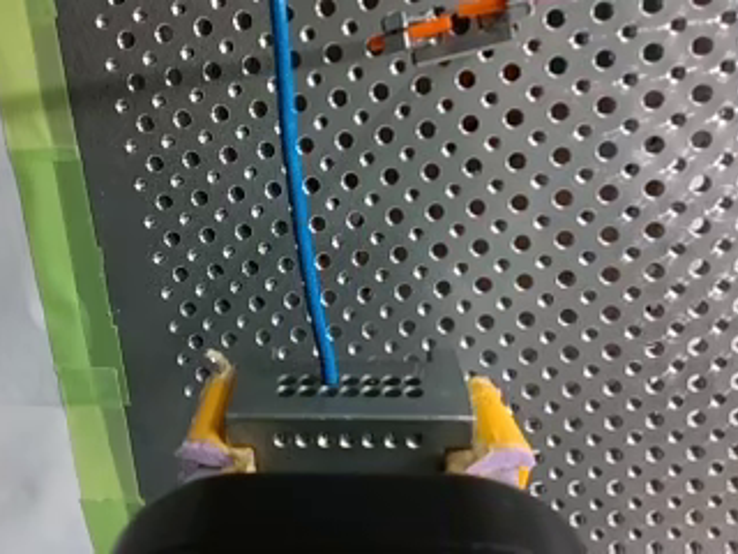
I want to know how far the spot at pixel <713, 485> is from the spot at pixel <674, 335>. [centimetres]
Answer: 8.9
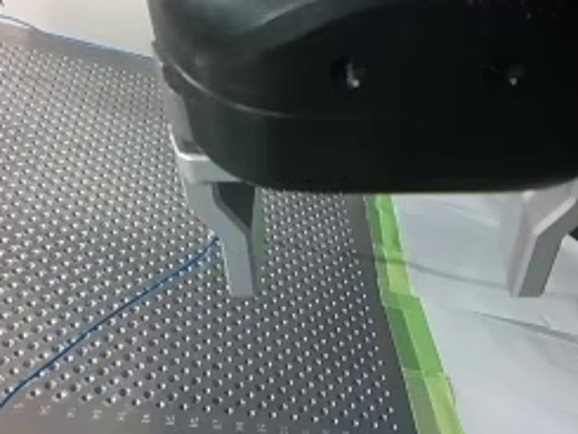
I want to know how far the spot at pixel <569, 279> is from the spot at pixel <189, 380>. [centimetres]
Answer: 58.9
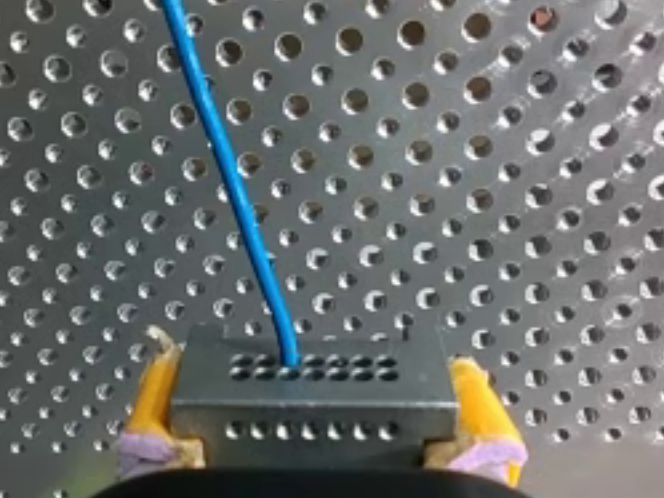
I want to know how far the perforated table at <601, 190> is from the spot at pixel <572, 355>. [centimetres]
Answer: 6.9
